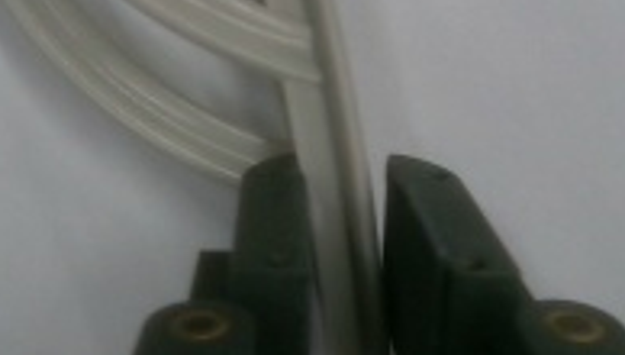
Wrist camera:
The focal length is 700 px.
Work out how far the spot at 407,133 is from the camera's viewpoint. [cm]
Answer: About 12.7 cm
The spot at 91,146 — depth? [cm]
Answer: About 11.6 cm
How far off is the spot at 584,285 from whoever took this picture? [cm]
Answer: About 12.9 cm
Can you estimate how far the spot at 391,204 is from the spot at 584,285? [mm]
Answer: About 56 mm
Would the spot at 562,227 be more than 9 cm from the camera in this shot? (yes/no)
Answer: Yes
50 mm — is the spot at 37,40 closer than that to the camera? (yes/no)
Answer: No
